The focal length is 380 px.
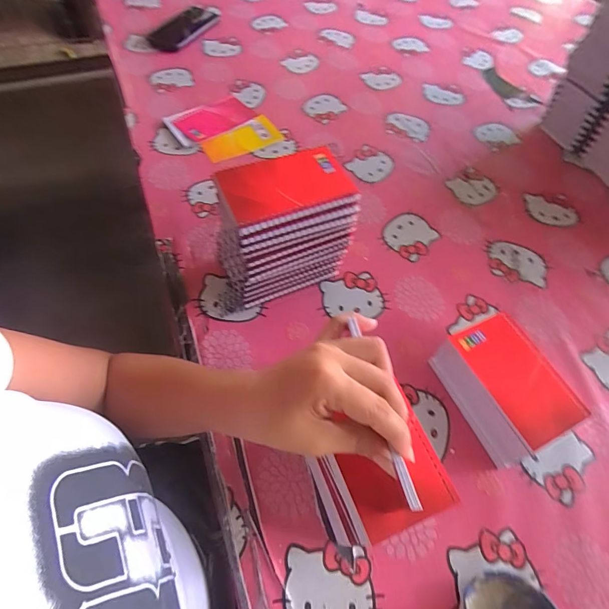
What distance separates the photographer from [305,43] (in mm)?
792

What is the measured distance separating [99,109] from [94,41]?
21.4 cm

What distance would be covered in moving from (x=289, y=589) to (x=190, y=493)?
20.5 cm

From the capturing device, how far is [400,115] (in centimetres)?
69.5

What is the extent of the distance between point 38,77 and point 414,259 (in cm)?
148.8

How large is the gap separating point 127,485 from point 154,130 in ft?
1.93

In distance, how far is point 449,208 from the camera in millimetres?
590

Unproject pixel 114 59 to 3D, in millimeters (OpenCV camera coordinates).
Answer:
(-365, -471, 735)

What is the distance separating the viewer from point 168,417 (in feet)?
0.97

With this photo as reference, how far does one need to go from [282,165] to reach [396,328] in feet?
0.77

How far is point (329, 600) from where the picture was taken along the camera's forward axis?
331 mm

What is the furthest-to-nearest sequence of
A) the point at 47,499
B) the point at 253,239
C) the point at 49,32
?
the point at 49,32 → the point at 253,239 → the point at 47,499

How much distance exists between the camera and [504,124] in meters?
0.71

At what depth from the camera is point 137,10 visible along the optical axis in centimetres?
89.0

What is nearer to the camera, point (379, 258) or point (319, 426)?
point (319, 426)

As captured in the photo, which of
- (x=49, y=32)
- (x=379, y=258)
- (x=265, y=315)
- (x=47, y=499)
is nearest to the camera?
(x=47, y=499)

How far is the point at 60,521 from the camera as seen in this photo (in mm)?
200

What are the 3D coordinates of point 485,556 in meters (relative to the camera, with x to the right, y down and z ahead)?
(0.167, 0.234, 0.354)

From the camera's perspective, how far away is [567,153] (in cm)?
67.2

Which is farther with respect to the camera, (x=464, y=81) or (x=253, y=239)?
(x=464, y=81)

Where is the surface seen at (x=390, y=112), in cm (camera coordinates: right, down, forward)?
(15.7, -35.0, 69.8)

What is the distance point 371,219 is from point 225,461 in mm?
374

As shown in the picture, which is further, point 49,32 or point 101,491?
point 49,32
